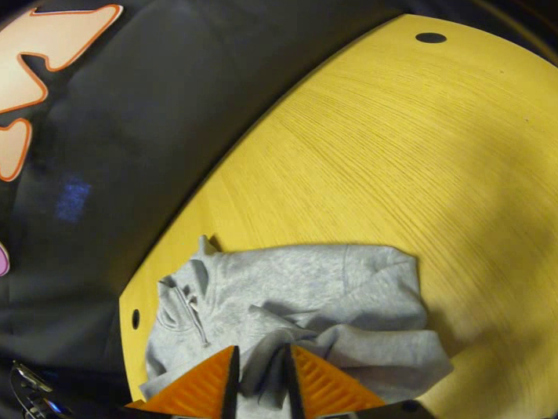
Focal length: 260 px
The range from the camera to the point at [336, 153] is 28 cm.
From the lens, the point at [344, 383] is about 8 cm away.
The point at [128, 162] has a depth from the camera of 33 cm.
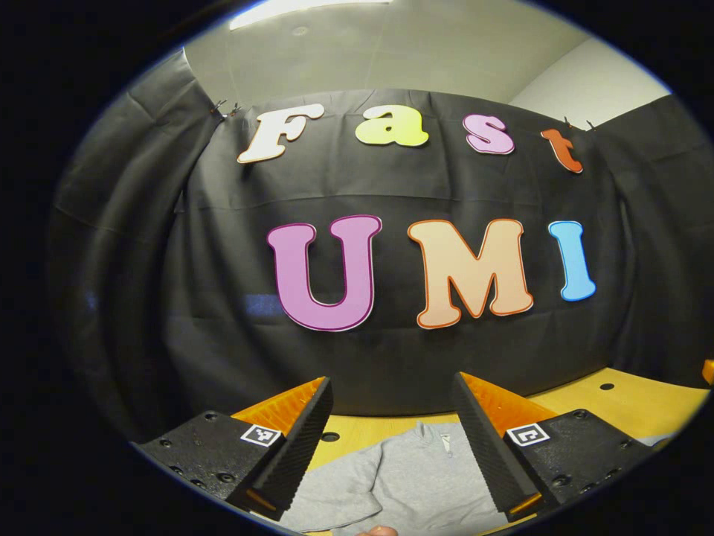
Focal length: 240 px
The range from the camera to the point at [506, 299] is 55 cm.
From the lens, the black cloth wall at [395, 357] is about 58 cm away.
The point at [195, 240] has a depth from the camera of 63 cm.
